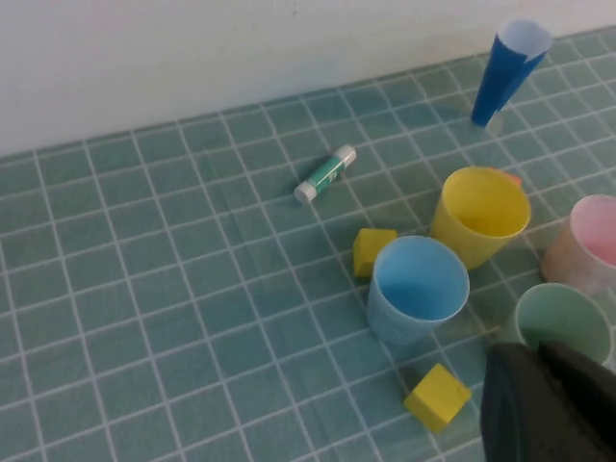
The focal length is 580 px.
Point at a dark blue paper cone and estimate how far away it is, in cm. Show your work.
Position in the image: (523, 42)
Edge pixels: (489, 59), (520, 84)
Size in pixels = √((520 - 489)² + (84 - 59)²) = 40 px
True size ≈ 4.4 cm
Distance from the camera = focal length · true size / size in pixels = 580 · 4.4 / 40 = 63.8 cm
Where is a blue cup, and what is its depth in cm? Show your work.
Position in the image: (420, 286)
Edge pixels: (367, 318), (455, 255)
Size in pixels = √((455 - 367)² + (318 - 255)²) = 108 px
True size ≈ 9.4 cm
Distance from the camera = focal length · true size / size in pixels = 580 · 9.4 / 108 = 50.5 cm
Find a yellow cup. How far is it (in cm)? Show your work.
Position in the image: (482, 209)
Edge pixels: (444, 184), (508, 241)
Size in pixels = √((508 - 444)² + (241 - 184)²) = 86 px
True size ≈ 7.6 cm
Distance from the camera = focal length · true size / size in pixels = 580 · 7.6 / 86 = 51.3 cm
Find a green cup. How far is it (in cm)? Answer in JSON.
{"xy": [552, 312], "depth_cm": 49.3}
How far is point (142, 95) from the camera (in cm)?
59.5
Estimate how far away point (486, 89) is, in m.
0.643
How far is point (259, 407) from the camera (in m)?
0.483
